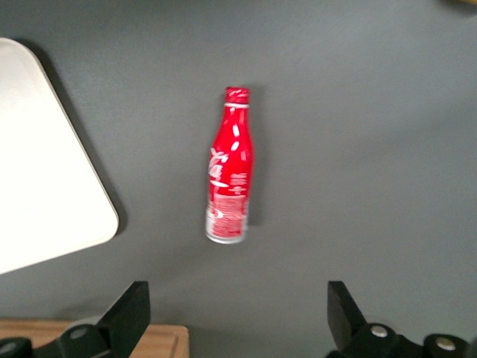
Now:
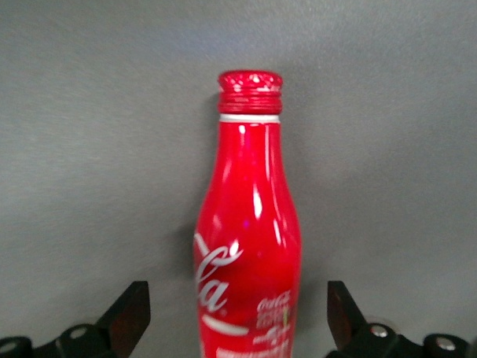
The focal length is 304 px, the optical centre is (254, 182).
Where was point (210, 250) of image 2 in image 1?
[216, 152]
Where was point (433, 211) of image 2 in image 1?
[320, 155]
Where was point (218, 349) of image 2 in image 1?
[215, 193]
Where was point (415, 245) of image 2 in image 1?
[310, 171]
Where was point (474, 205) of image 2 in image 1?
[340, 155]
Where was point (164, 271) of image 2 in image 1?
[195, 168]
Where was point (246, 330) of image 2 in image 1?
[226, 185]
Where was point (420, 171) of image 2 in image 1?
[314, 136]
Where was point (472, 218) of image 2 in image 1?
[339, 161]
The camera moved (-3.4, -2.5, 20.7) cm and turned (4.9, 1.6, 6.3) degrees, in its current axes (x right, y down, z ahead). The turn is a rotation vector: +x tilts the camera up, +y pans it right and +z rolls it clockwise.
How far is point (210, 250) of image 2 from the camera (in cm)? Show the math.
In image 1: (216, 152)
Lens distortion: small
Corrected for the turn = (216, 152) rotated by (-4.9, -1.6, -6.3) degrees = (206, 183)
Disparity in y = 183 - 250 = -67 px
Pixels from centre = 183 - 182 = 1 px
Depth = (focal length × move down - pixels from centre × move ahead) / disparity = (304 × (-2.5) - 1 × 20.7) / (-67) = (-760 - 20.7) / (-67) = -780.7 / (-67) = 11.7 cm
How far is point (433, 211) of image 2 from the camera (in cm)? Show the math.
In image 1: (320, 155)
Lens distortion: small
Corrected for the turn = (320, 155) rotated by (-4.9, -1.6, -6.3) degrees = (309, 175)
Disparity in x = 309 - 433 = -124 px
Pixels from centre = 309 - 254 = 55 px
Depth = (focal length × move right - pixels from centre × move ahead) / disparity = (304 × (-3.4) - 55 × 20.7) / (-124) = (-1033.6 - 1138.5) / (-124) = -2172.1 / (-124) = 17.5 cm
